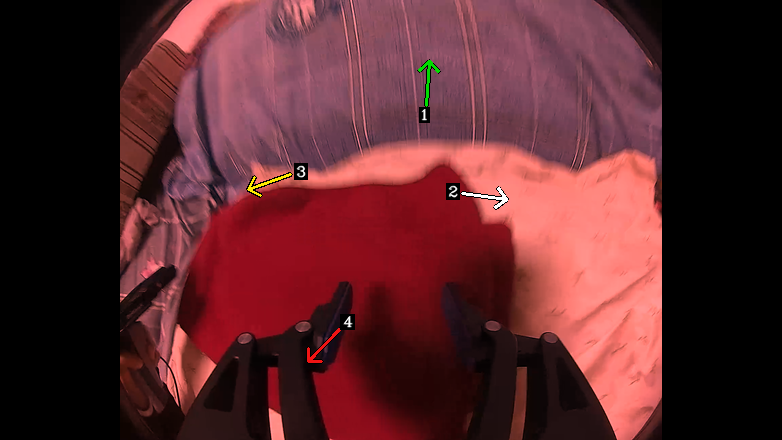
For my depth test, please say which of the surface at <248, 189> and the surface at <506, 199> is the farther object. surface at <248, 189>
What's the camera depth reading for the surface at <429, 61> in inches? 7.4
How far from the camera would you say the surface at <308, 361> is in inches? 2.4
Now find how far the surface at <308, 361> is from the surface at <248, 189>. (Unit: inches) 17.6
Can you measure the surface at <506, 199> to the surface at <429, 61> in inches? 7.6
